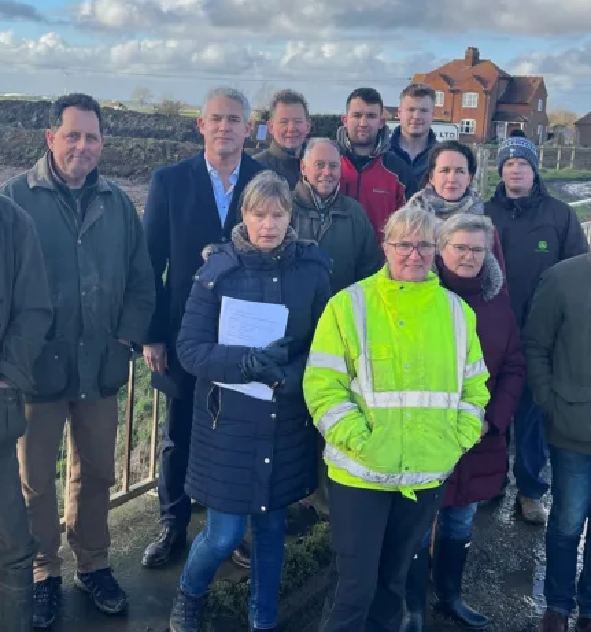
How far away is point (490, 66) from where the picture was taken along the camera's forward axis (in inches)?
2411

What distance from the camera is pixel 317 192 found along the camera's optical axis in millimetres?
4068

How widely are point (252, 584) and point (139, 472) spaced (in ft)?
9.36

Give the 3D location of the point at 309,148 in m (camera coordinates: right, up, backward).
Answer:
(0.07, 0.86, -4.02)

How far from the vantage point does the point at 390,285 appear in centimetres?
299

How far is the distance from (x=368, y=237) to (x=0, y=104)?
44798 mm

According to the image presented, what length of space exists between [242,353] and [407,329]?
69cm

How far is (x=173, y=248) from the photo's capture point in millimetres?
4079

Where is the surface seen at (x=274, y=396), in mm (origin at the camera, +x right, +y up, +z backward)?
(-87, -342, -3244)

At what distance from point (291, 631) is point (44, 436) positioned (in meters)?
1.53

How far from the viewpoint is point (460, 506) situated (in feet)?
12.4

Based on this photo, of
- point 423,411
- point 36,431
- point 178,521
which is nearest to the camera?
point 423,411

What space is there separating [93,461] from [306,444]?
1.11 m

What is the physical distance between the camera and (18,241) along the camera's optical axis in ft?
10.0

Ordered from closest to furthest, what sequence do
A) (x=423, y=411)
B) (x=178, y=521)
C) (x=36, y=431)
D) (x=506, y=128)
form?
(x=423, y=411) < (x=36, y=431) < (x=178, y=521) < (x=506, y=128)

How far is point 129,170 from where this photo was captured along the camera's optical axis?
28048 millimetres

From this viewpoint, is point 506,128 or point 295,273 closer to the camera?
point 295,273

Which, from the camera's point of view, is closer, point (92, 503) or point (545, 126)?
point (92, 503)

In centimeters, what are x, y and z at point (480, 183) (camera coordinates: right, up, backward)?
(308, 222, -1305)

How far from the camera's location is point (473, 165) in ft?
14.1

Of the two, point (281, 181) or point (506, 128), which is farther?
point (506, 128)

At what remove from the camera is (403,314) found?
2987mm

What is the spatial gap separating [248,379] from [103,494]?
1.24 m
